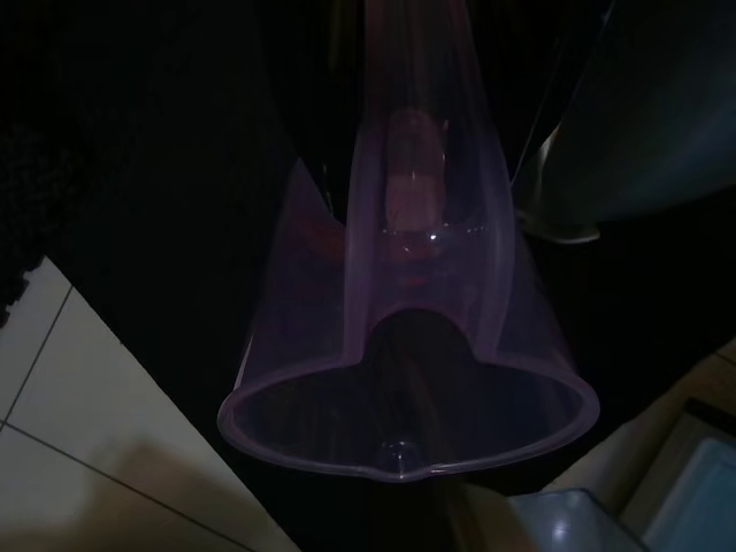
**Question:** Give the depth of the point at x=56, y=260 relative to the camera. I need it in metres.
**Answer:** 0.628 m

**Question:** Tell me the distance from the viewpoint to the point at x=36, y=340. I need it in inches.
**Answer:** 26.0 in

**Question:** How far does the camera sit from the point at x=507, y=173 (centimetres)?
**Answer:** 7.0 cm

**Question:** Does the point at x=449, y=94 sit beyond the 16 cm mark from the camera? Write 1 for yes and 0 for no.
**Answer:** 0

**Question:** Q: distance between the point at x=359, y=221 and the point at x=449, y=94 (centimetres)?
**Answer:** 2.6 cm

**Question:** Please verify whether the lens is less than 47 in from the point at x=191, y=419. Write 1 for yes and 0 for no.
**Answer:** 1

